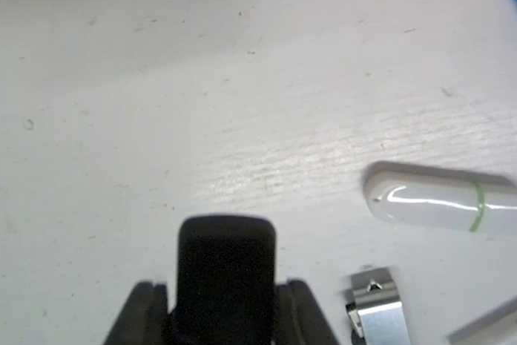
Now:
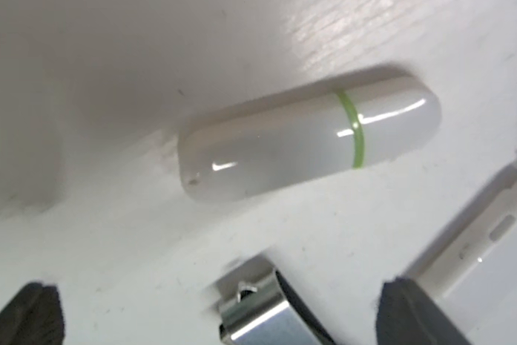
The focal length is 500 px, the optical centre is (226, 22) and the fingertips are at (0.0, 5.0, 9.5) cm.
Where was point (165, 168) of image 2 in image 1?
[358, 185]
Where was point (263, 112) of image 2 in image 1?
[427, 176]
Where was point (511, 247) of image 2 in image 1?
out of view
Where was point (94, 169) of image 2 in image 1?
[319, 171]
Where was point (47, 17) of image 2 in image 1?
[332, 77]
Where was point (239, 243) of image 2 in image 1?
[376, 255]
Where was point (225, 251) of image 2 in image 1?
[366, 256]
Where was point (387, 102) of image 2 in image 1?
[501, 198]
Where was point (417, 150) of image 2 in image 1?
[508, 238]
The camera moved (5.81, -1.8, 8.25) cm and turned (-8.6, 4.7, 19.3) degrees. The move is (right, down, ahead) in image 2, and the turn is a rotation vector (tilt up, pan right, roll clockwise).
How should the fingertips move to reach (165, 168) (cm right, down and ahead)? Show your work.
Match in image 1: (358, 185)
Lens distortion: small
Corrected for the turn = (358, 185) rotated by (8.6, -4.7, -19.3) degrees = (344, 61)
Parallax in x = 344 - 165 = 179 px
Pixels from centre = 344 - 226 = 118 px
Depth = (focal length * move right - pixels from centre * move ahead) / parallax = (500 * 5.81 - 118 * 8.25) / 179 = (2905 - 973.5) / 179 = 1931.5 / 179 = 10.8 cm
Right of the camera ≈ -1.3 cm
Down from the camera ≈ 3.0 cm
From the fingertips = (right, down, depth) - fingertips = (-1.3, 3.0, 10.8) - (0.0, 5.0, 9.5) = (-1.3, -2.0, 1.3) cm
Between the fingers? no
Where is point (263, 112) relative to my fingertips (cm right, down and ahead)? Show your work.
Match in image 1: (427, 176)
Lens distortion: small
Corrected for the turn = (427, 176) rotated by (8.6, -4.7, -19.3) degrees = (402, 31)
Parallax in x = 402 - 263 = 139 px
Pixels from centre = 402 - 226 = 176 px
Depth = (focal length * move right - pixels from centre * move ahead) / parallax = (500 * 5.81 - 176 * 8.25) / 139 = (2905 - 1452) / 139 = 1453 / 139 = 10.5 cm
Right of the camera = (x - centre x) * depth / focal length = (263 - 226) * 10.5 / 500 = 0.8 cm
Down from the camera = (y - centre y) * depth / focal length = (112 - 22) * 10.5 / 500 = 1.9 cm
From the fingertips = (right, down, depth) - fingertips = (0.8, 1.9, 10.5) - (0.0, 5.0, 9.5) = (0.8, -3.1, 1.0) cm
Between the fingers? no
